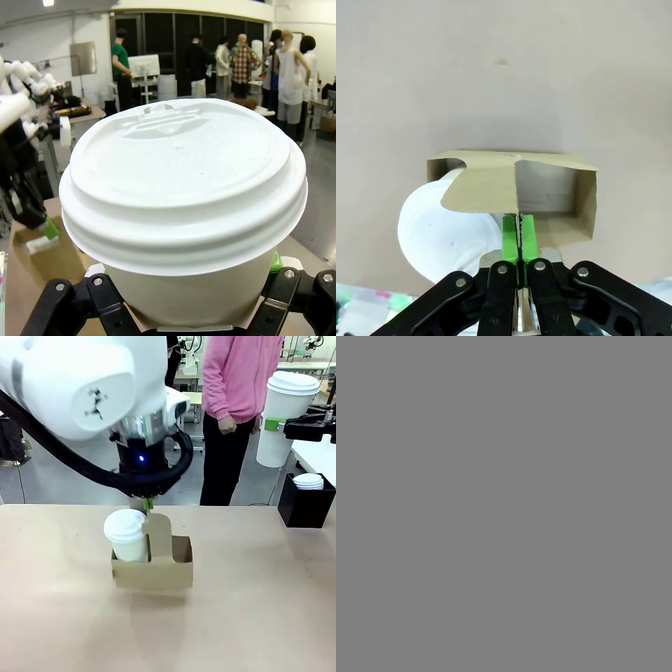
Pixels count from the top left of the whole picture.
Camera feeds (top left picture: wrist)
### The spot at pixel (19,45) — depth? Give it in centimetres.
485.8 cm

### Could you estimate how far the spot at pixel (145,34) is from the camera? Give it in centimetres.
578.4 cm

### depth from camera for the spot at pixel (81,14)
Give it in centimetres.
511.9 cm

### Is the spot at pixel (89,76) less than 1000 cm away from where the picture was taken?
yep

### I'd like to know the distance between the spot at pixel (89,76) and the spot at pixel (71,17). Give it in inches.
62.4 in

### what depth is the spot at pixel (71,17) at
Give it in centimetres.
506.9 cm

